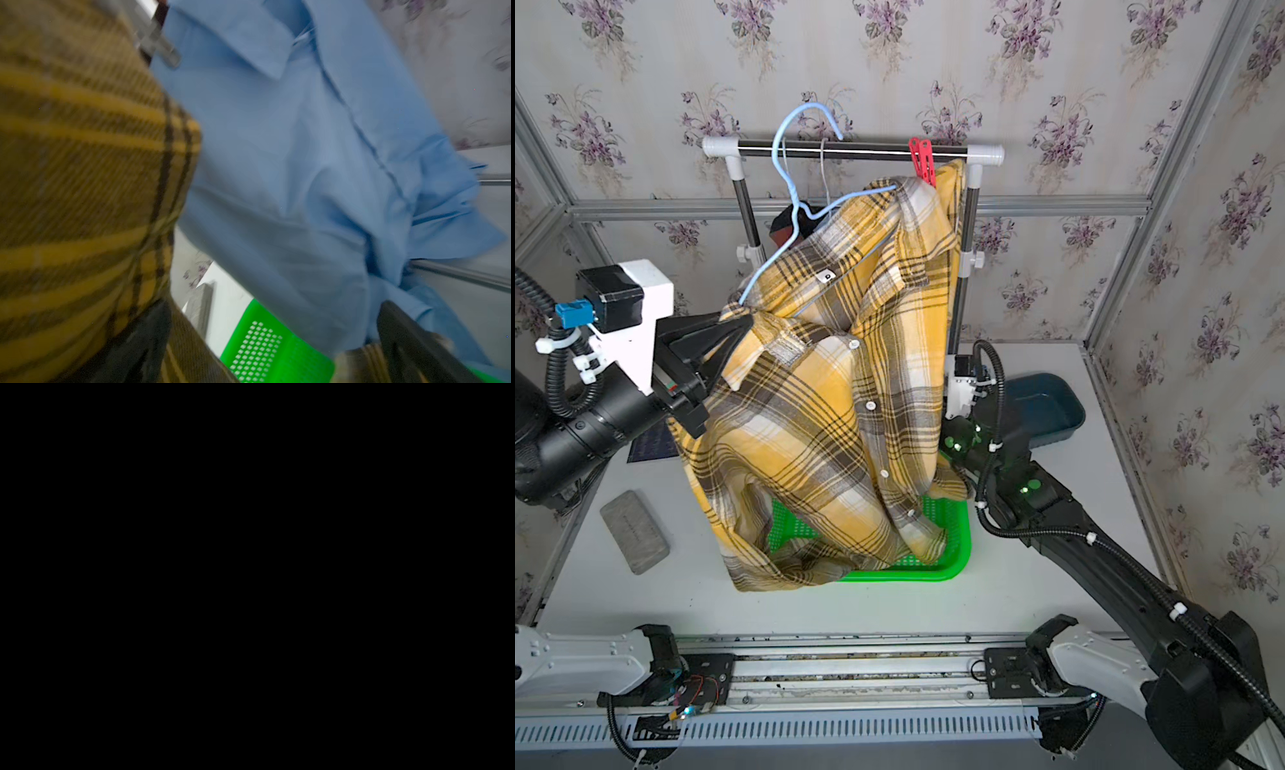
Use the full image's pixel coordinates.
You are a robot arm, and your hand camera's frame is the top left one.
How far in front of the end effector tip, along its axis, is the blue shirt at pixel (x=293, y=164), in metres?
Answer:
0.130
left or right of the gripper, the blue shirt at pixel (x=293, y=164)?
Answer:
right
